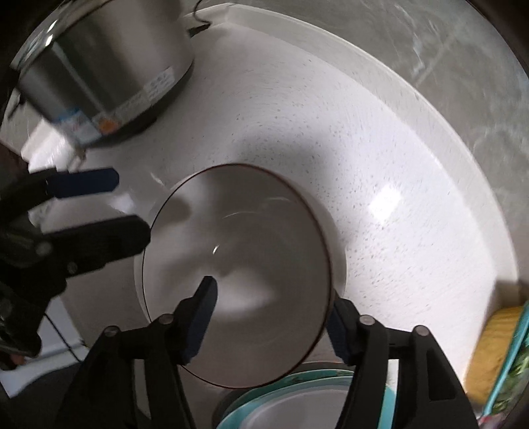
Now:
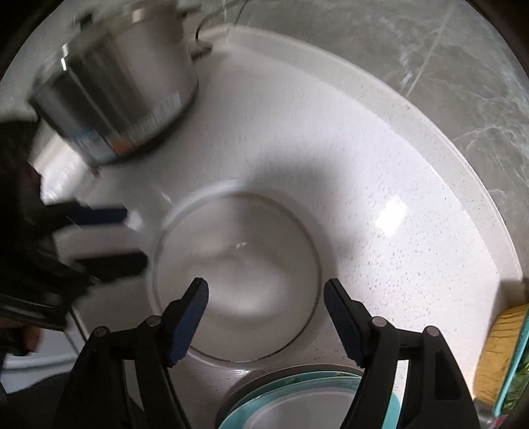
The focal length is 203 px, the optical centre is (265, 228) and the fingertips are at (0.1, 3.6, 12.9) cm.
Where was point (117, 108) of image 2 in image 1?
[105, 85]
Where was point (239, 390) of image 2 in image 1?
[238, 389]
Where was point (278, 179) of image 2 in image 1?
[277, 163]
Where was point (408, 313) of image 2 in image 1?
[409, 309]
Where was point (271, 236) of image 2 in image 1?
[271, 223]
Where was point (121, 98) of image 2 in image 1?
[110, 74]
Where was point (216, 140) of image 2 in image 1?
[211, 120]
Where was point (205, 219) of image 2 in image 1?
[199, 203]
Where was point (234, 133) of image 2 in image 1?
[231, 113]
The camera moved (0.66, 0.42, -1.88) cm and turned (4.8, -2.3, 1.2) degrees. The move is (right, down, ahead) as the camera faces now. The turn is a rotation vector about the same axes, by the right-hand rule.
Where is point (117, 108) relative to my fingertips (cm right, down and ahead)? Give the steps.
Same point in image 1: (105, 85)
Lens distortion: too large to triangulate
Depth ≈ 16.5 cm
Right of the camera ≈ -18.3 cm
Down from the camera ≈ -14.9 cm
From the fingertips = (right, down, depth) - fingertips = (-18.3, -14.9, 16.5) - (0.1, 3.6, 12.9) = (-18.4, -18.5, 3.6) cm
If I closed now, would that point be between the fingertips? no
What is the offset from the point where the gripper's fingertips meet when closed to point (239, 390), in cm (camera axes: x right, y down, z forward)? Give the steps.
Same point in image 1: (238, 389)
Lens distortion: significant, but it mostly cancels in the depth
Corrected for the turn = (238, 389) rotated by (-4.8, 2.3, -1.2) degrees = (248, 418)
Shift in y = 418 - 390 = 28 px
Pixels from centre = 418 - 228 = 190 px
Depth = (focal length × move down - pixels from centre × move ahead) / shift = (203 × 0.42 - 190 × (-1.88)) / 28 = (85.26 - (-357.2)) / 28 = 442.46 / 28 = 15.8 cm
Right of the camera ≈ -2.7 cm
Down from the camera ≈ 16.7 cm
From the fingertips = (right, down, depth) - fingertips = (-2.7, 16.7, 15.8) - (0.1, 3.6, 12.9) = (-2.8, 13.1, 2.9) cm
If I closed now, would that point be between the fingertips? no
